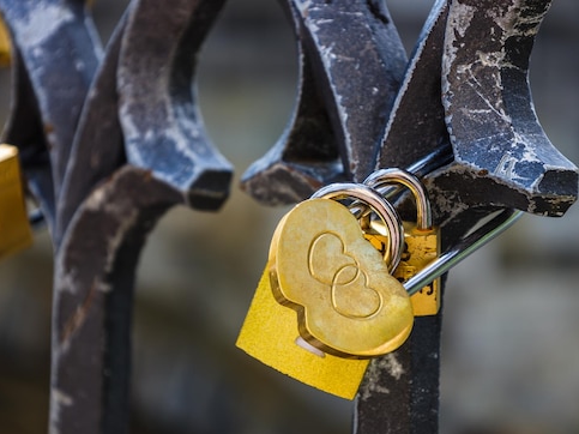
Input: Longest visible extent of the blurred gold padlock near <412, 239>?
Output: My estimate is 1.9 inches.
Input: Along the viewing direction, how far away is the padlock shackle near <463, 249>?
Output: Looks like 19.4 inches.
